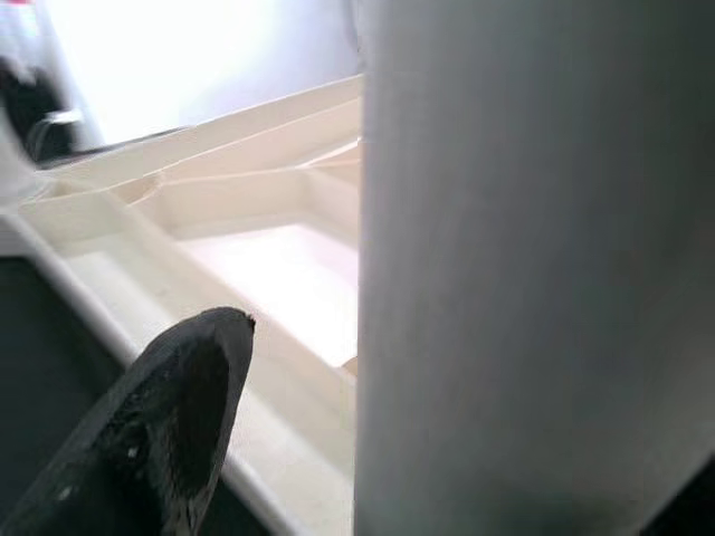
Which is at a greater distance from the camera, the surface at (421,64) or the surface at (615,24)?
The surface at (421,64).
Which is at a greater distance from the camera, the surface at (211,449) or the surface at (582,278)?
The surface at (211,449).
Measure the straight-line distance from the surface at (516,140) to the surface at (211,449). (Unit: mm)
Roughly 68 mm.
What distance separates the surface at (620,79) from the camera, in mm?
Roughly 35 mm.
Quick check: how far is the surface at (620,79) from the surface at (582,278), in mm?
Roughly 17 mm.
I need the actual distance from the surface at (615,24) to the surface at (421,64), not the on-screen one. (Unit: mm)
Roughly 33 mm.
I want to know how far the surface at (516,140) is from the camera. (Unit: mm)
Roughly 43 mm.
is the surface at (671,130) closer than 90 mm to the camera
Yep.
